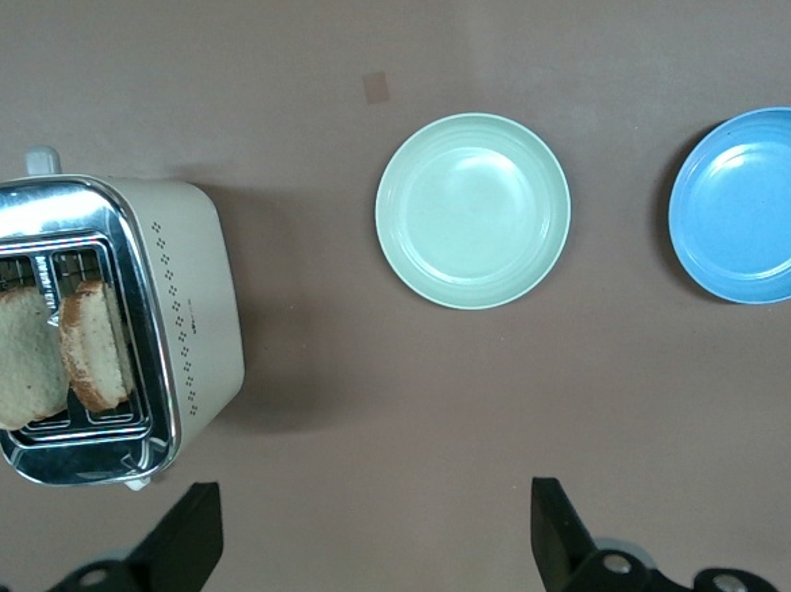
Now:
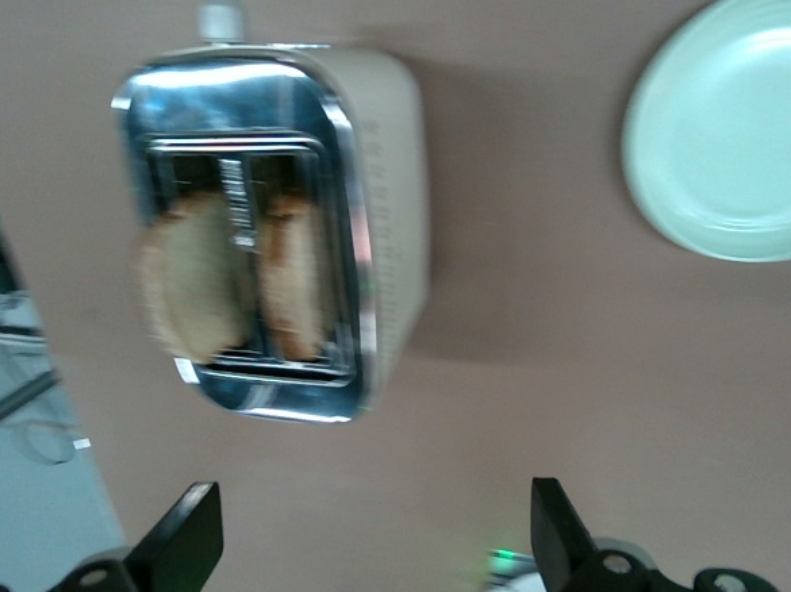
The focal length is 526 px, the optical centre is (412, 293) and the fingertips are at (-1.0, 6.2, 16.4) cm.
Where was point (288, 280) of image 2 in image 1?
[80, 337]
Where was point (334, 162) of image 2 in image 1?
[121, 250]
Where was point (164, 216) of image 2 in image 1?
out of view
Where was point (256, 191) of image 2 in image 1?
[61, 280]
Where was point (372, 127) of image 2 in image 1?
[153, 225]
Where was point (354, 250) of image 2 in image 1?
[144, 317]
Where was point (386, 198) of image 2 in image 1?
[171, 278]
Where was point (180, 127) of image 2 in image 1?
out of view
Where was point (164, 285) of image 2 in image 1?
out of view
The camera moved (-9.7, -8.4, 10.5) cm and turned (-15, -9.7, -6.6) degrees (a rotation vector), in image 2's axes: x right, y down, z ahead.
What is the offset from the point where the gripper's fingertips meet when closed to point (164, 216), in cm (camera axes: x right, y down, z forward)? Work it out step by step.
In image 1: out of view, so can't triangulate
Depth ≈ 31.0 cm
Right of the camera ≈ -14.8 cm
Down from the camera ≈ -4.6 cm
From the fingertips = (right, down, depth) − fingertips = (-14.8, -4.6, 31.0) − (-1.0, 6.2, 16.4) = (-13.8, -10.8, 14.6) cm
Would the fingertips close on that exact spot? no
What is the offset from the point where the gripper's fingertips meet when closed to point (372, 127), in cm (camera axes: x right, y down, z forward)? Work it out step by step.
In image 1: (153, 225)
Lens distortion: small
Without the rotation = (153, 225) rotated by (15, 9.7, 6.6) degrees = (259, 61)
Shift in x = 259 − 372 = -113 px
Pixels from centre = 259 − 412 = -153 px
Depth = (focal length × move right − pixels from centre × move ahead) / shift = (526 × (-9.7) − (-153) × 10.5) / (-113) = (-5102.2 − (-1606.5)) / (-113) = -3495.7 / (-113) = 30.9 cm
Right of the camera = (x − centre x) × depth / focal length = (372 − 412) × 30.9 / 526 = -2.3 cm
Down from the camera = (y − centre y) × depth / focal length = (127 − 293) × 30.9 / 526 = -9.8 cm
From the fingertips = (right, down, depth) − fingertips = (-2.3, -9.8, 30.9) − (-1.0, 6.2, 16.4) = (-1.3, -16.0, 14.5) cm
Would the fingertips close on that exact spot? no
